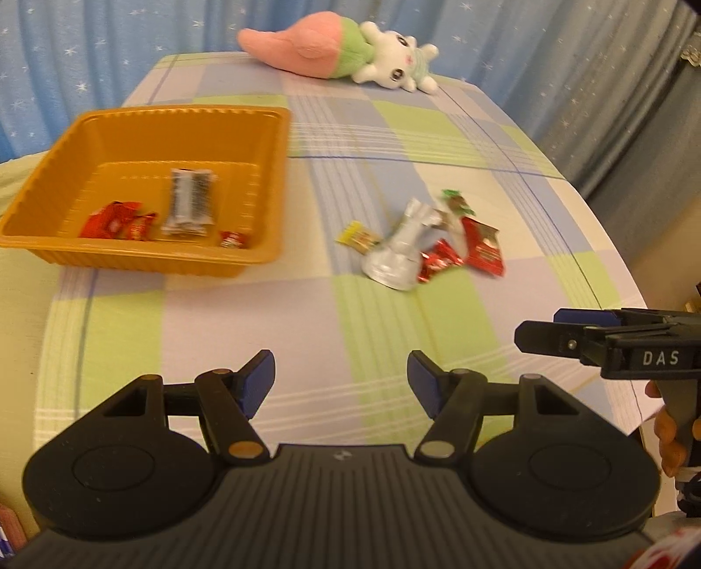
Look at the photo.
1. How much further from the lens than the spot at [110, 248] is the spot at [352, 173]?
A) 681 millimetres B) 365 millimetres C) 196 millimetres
C)
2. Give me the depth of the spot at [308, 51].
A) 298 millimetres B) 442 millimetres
B)
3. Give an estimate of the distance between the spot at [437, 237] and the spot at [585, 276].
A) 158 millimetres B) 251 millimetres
B)
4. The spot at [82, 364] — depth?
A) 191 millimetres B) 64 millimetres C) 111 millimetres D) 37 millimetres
A)
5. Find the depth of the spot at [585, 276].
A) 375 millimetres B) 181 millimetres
A)
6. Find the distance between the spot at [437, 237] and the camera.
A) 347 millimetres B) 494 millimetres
A)
